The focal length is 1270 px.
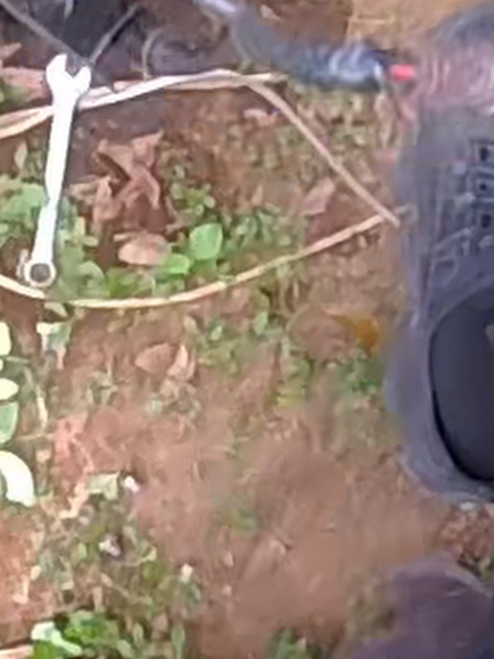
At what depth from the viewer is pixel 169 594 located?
0.83 metres

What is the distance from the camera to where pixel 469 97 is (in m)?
0.38

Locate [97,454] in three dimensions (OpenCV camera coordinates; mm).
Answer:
(-94, 78, 808)

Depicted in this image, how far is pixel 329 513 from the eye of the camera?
832mm

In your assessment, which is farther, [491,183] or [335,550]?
[335,550]

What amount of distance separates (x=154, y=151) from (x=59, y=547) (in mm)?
256

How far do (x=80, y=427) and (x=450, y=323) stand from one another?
0.24 metres

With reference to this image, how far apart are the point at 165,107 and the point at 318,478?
0.26 metres

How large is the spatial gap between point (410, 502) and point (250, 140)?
0.25m

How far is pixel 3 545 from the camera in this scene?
2.666ft

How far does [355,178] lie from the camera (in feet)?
2.59

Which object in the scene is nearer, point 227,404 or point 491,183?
point 491,183

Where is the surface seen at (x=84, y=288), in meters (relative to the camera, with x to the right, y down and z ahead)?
(-0.100, -0.026, 0.784)

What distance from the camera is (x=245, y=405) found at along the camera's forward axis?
2.670 ft

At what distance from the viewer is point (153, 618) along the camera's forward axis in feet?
2.72

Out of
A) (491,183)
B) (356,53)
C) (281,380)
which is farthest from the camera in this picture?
(281,380)

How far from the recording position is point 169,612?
829mm

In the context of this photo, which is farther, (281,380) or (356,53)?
(281,380)

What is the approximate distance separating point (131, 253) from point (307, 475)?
0.606 ft

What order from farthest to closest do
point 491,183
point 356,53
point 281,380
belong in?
point 281,380 → point 491,183 → point 356,53

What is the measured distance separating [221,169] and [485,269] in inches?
6.91

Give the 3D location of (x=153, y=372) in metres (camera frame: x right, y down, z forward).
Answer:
(-0.059, 0.026, 0.802)

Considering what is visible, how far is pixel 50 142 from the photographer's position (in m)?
0.77
